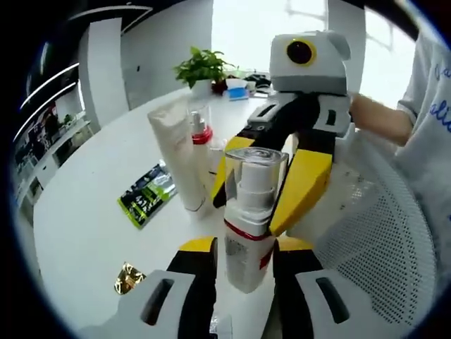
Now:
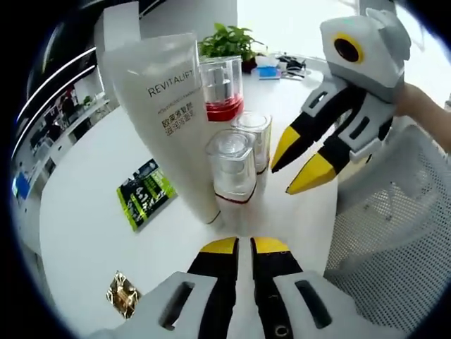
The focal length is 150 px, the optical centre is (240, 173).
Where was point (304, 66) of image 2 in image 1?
[271, 83]
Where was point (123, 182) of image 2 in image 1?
[122, 194]
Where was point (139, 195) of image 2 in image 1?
[139, 202]
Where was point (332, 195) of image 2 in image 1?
hidden
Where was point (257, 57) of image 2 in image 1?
[228, 80]
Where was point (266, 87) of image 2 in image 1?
[235, 108]
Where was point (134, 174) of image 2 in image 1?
[132, 186]
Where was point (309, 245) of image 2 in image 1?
hidden
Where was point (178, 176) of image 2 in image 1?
[179, 175]
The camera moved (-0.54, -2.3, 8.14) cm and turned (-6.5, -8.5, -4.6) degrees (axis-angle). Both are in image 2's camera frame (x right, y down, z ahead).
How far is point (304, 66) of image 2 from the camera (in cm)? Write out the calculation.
Same point in image 1: (271, 83)
Lens distortion: too large to triangulate
Estimated depth ≈ 104.3 cm
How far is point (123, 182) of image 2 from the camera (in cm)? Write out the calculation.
Same point in image 1: (122, 194)
Lens distortion: too large to triangulate
Estimated depth ≈ 22.8 cm
